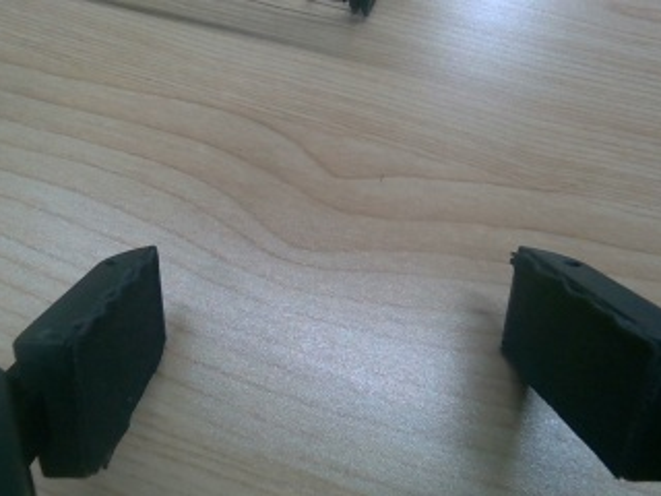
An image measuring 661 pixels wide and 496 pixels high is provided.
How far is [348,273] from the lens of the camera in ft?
0.371

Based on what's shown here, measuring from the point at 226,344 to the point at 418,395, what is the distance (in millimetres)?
45

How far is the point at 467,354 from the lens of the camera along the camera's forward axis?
10.6cm

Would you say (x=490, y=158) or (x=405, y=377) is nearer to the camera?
(x=405, y=377)

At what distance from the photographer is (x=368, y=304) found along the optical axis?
0.110 m

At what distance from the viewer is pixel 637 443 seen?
6.5cm

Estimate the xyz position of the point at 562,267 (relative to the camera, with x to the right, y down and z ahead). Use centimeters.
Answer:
(4.0, 0.3, 8.1)

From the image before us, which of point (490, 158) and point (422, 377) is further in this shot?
point (490, 158)

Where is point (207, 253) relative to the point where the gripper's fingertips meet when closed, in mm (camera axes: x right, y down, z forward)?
(-32, -5, 0)

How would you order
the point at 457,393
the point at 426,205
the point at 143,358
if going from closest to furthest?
the point at 143,358
the point at 457,393
the point at 426,205

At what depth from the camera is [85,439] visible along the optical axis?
60 millimetres

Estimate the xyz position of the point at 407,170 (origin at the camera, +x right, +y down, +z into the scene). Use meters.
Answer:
(0.022, -0.022, 0.130)

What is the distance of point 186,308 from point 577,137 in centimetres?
12.3

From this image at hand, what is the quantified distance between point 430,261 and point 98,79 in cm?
11.8

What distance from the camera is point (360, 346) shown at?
105 millimetres

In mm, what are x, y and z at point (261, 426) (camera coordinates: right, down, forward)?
(-15, 38, 94)

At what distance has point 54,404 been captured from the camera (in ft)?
0.189

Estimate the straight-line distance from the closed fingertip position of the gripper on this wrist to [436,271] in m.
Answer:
0.026

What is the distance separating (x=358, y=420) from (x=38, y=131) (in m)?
0.122

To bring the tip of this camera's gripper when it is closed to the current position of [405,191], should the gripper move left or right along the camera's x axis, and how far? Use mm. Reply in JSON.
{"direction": "right", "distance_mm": 20}

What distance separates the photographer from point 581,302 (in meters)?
0.073

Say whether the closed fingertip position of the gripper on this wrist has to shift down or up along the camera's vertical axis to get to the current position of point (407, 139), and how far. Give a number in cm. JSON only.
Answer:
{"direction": "up", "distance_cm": 3.9}

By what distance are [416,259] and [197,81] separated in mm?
89

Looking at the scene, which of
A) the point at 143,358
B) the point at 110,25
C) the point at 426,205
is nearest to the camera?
the point at 143,358

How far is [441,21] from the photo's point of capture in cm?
16.2

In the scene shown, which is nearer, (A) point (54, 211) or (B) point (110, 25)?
(A) point (54, 211)
